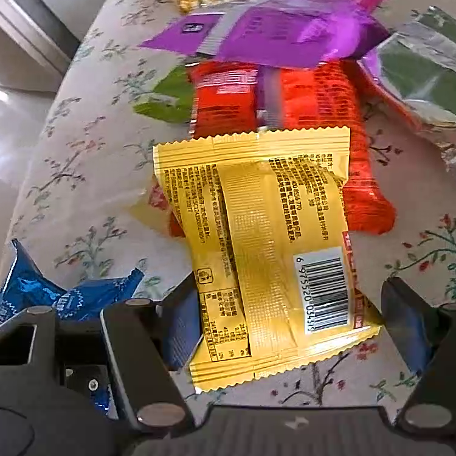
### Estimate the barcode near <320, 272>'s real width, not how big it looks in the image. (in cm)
1.5 centimeters.

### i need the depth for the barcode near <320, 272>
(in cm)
12.8 centimeters.

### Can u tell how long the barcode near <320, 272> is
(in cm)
2.3 centimeters.

